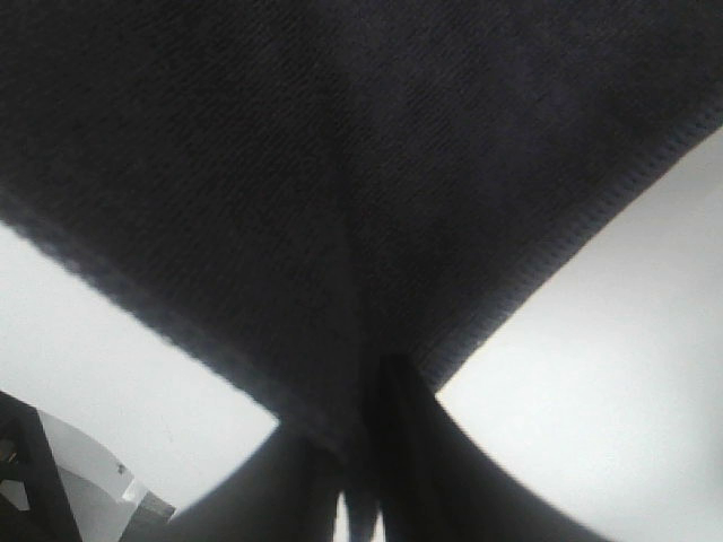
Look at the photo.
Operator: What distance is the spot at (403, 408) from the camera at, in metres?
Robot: 0.093 metres.
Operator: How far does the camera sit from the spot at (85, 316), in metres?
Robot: 0.225 metres.
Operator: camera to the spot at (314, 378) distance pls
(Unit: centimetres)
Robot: 10.1 centimetres.
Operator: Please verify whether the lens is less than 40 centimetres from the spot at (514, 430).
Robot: Yes.
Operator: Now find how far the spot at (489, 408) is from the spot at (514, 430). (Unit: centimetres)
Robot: 1.4 centimetres.
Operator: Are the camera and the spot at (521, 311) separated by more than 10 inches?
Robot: No.
